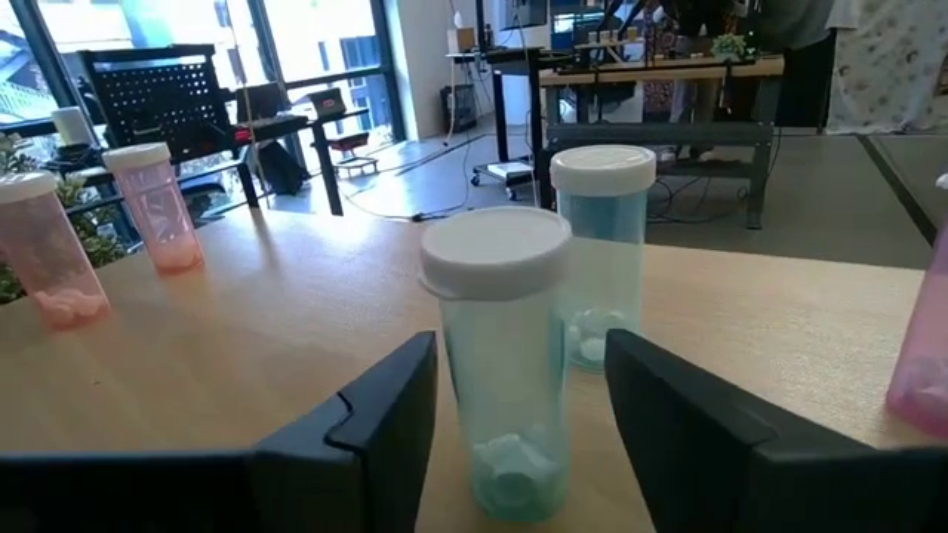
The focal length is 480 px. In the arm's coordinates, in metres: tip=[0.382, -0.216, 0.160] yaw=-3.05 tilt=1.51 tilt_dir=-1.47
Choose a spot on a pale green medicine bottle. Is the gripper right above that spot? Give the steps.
Pale green medicine bottle: at (496, 369)
Going straight down, the gripper lands at: (538, 435)
Gap right in the picture ≈ -0.006 m
Gap up in the picture ≈ -0.023 m, ignoring height (the point only appears above the landing spot because of the viewpoint)
Picture right, in the arm's axes = (cos(yaw), sin(yaw)) = (cos(-3.05), sin(-3.05)) = (-0.996, -0.091)
Picture up, in the arm's axes = (-sin(yaw), cos(yaw)) = (0.091, -0.996)
Move = gap right * picture right + gap up * picture up = -0.006 * (-0.996, -0.091) + (-0.023) * (0.091, -0.996) = (0.004, 0.023) m
New position = tip + move = (0.382, -0.216) + (0.004, 0.023) = (0.386, -0.193) m
Length of the move = sqrt(0.004^2 + 0.023^2) = 0.023 m
Lined up (within 0.02 m)? 0.023 >= 0.02, so no
